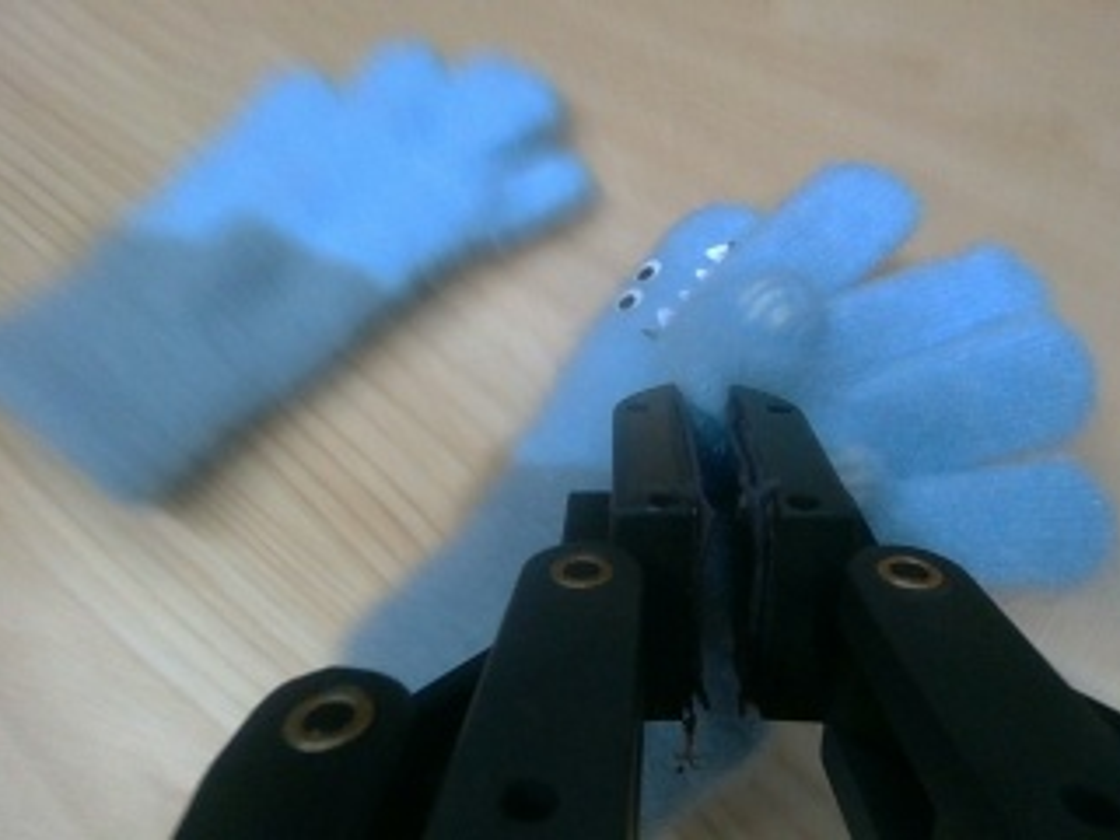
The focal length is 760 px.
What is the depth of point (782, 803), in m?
0.106
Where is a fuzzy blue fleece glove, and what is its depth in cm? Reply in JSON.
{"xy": [376, 176], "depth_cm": 16.4}
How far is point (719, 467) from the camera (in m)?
0.105
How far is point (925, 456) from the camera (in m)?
0.125
